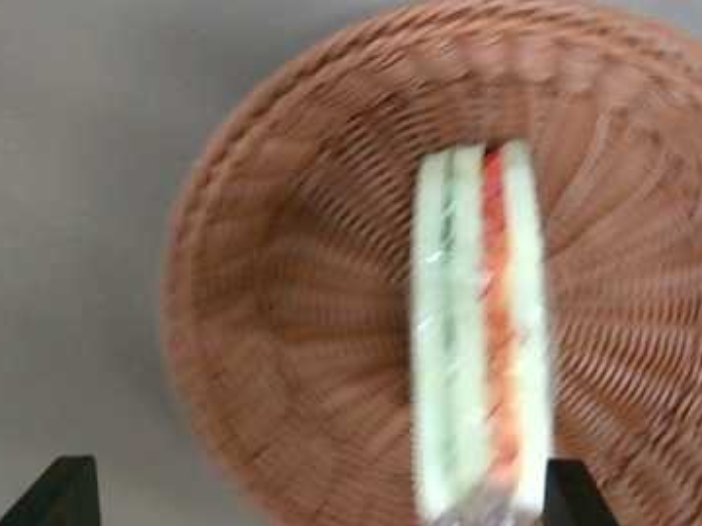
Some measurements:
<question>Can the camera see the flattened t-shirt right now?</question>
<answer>No.</answer>
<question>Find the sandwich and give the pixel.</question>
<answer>x=482, y=334</answer>
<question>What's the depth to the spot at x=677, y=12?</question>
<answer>319 millimetres.</answer>
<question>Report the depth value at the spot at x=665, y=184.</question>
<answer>336 millimetres.</answer>
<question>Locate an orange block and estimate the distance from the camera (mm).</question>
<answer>I can't find the orange block in this picture.</answer>
